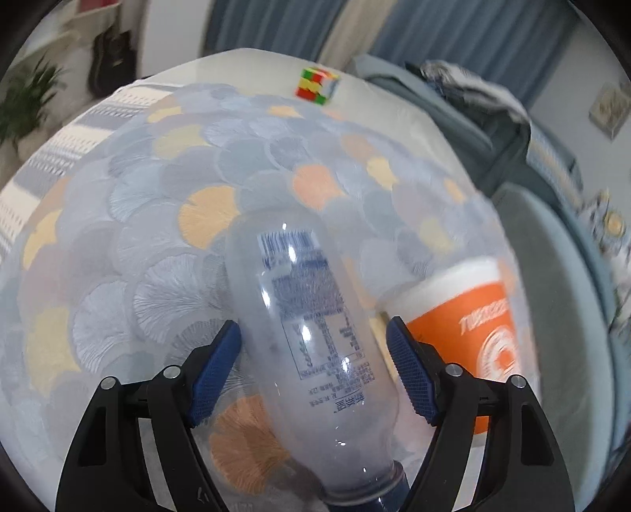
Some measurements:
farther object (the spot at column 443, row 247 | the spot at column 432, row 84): The spot at column 432, row 84.
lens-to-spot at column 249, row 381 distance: 10.9 centimetres.
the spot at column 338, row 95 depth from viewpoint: 42.3 centimetres.
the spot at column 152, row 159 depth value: 16.1 centimetres.
